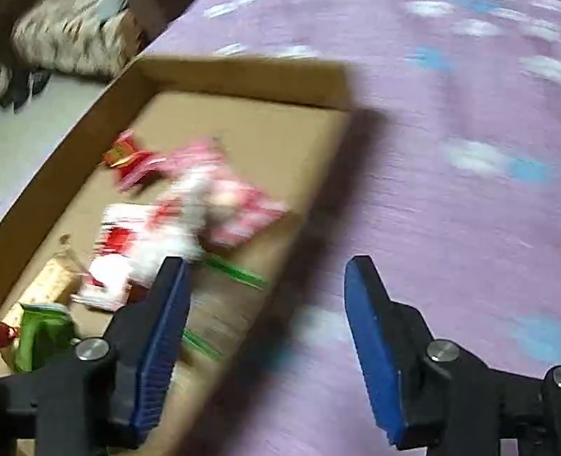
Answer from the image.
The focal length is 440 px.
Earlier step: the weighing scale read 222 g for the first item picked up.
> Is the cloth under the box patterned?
Yes, it is patterned.
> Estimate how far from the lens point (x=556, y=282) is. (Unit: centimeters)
17.2
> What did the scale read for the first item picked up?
The scale read 222 g for the first item.
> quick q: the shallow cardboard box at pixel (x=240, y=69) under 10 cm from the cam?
no
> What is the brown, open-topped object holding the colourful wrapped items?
A cardboard box
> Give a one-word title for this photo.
Snacks
